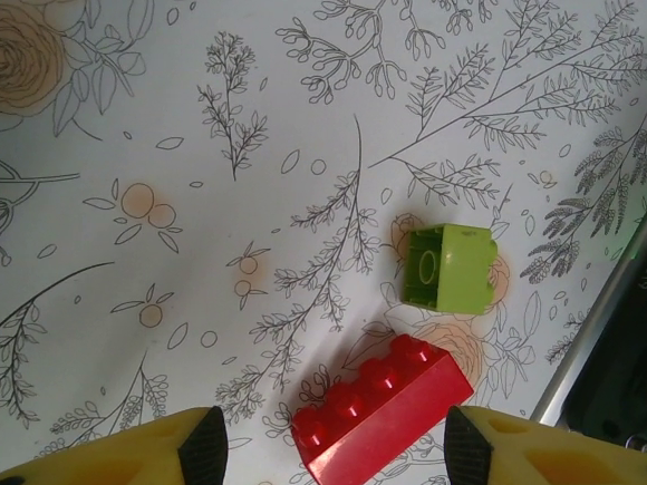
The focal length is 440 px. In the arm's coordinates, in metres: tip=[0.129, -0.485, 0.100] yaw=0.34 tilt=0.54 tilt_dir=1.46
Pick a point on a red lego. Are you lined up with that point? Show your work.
Red lego: at (382, 415)
Spot straight below the gripper: (283, 362)
Gap right in the image ≈ 0.029 m
Gap up in the image ≈ -0.016 m
Image right, in the arm's axes = (cos(yaw), sin(yaw)) = (cos(0.34), sin(0.34)) = (0.943, 0.333)
Image up, in the arm's axes = (-sin(yaw), cos(yaw)) = (-0.333, 0.943)
Move = gap right * image right + gap up * image up = 0.029 * (0.943, 0.333) + (-0.016) * (-0.333, 0.943) = (0.033, -0.005) m
New position = tip + move = (0.129, -0.485) + (0.033, -0.005) = (0.162, -0.490) m
Length of the move = sqrt(0.033^2 + (-0.005)^2) = 0.033 m
Lined up (within 0.02 m)? 0.033 >= 0.02, so no
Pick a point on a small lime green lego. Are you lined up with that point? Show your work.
Small lime green lego: at (448, 265)
Spot straight below the gripper: (283, 362)
Gap right in the image ≈ 0.054 m
Gap up in the image ≈ 0.036 m
Image right, in the arm's axes = (cos(yaw), sin(yaw)) = (cos(0.34), sin(0.34)) = (0.943, 0.333)
Image up, in the arm's axes = (-sin(yaw), cos(yaw)) = (-0.333, 0.943)
Move = gap right * image right + gap up * image up = 0.054 * (0.943, 0.333) + 0.036 * (-0.333, 0.943) = (0.039, 0.052) m
New position = tip + move = (0.129, -0.485) + (0.039, 0.052) = (0.168, -0.433) m
Length of the move = sqrt(0.039^2 + 0.052^2) = 0.065 m
Lined up (within 0.02 m)? 0.065 >= 0.02, so no
